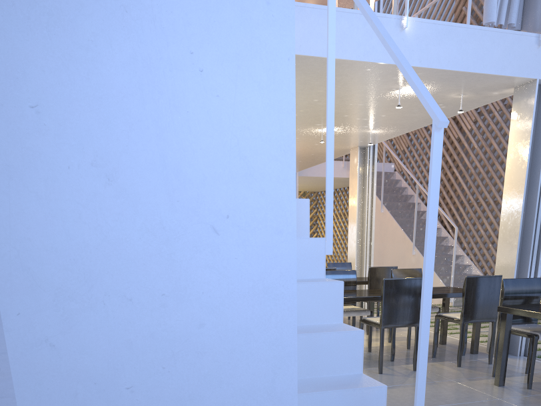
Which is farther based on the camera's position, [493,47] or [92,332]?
[493,47]

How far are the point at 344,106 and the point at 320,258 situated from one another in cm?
202

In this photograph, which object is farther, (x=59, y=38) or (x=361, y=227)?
(x=361, y=227)

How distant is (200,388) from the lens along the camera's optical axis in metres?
0.37

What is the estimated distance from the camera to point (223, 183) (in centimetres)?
39

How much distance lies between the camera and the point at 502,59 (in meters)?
2.68

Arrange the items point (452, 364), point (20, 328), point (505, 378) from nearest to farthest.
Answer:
point (20, 328), point (505, 378), point (452, 364)

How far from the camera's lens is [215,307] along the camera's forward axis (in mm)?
381

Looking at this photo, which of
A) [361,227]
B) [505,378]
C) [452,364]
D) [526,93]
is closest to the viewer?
[505,378]

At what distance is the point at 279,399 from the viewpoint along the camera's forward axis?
389 millimetres

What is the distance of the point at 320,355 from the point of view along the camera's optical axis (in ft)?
3.58

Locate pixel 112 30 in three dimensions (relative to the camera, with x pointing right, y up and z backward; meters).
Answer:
(-0.09, 0.09, -0.38)

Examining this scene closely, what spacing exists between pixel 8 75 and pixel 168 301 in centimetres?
15

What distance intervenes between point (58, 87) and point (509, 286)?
223 centimetres

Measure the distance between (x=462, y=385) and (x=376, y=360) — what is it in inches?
23.0

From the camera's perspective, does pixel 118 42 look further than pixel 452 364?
No

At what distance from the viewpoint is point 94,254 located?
14.3 inches

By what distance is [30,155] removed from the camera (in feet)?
1.18

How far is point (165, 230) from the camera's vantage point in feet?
1.24

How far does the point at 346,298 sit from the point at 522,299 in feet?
2.48

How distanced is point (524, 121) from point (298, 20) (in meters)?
1.13

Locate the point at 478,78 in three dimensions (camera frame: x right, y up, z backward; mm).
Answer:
(904, 500, -2725)

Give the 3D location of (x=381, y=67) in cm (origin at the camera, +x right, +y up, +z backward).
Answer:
(45, 50, -257)
